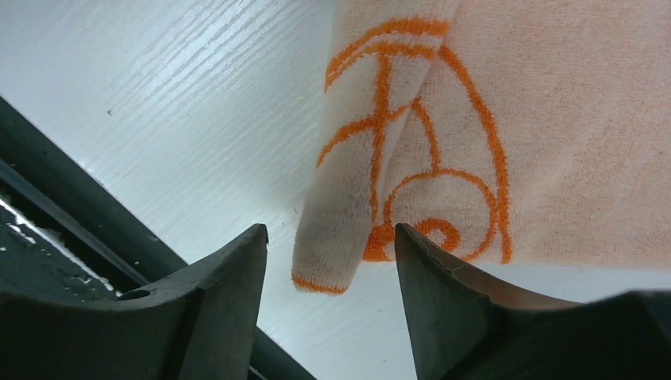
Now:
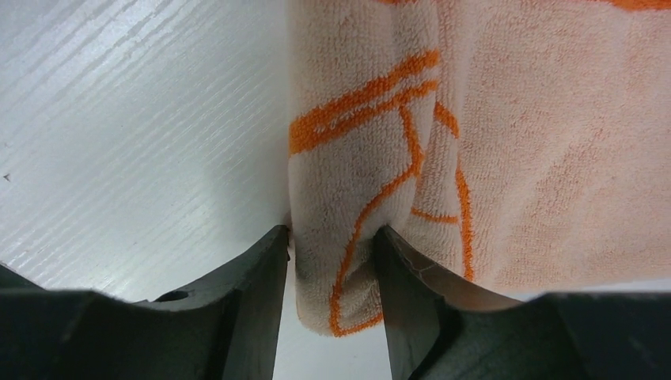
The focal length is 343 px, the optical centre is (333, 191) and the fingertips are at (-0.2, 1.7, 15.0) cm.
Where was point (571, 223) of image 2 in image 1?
[613, 197]
